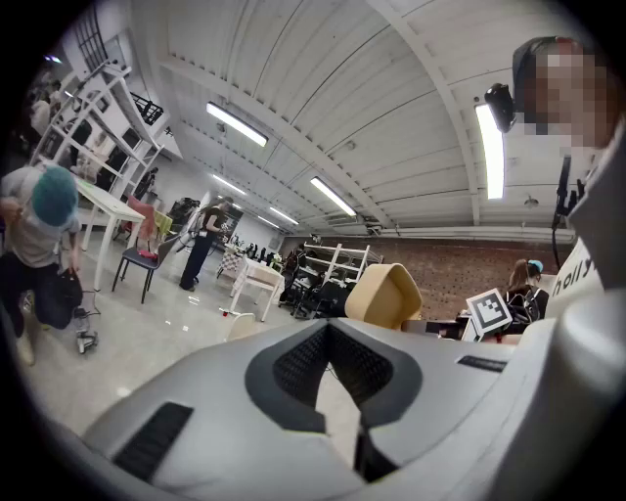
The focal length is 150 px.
estimated depth of the point at 407,130	1.3 meters
direct distance the point at 205,233–the container at 384,295	2.3 meters
the point at 341,115 depth (from camera)	1.5 meters
the point at 344,245 range from camera	4.5 meters
the point at 205,233 distance to camera	1.7 meters
the point at 396,216 z distance from camera	3.1 meters
depth at the point at 226,267	2.9 meters
spatial distance the point at 341,115 to the point at 330,255	3.8 meters
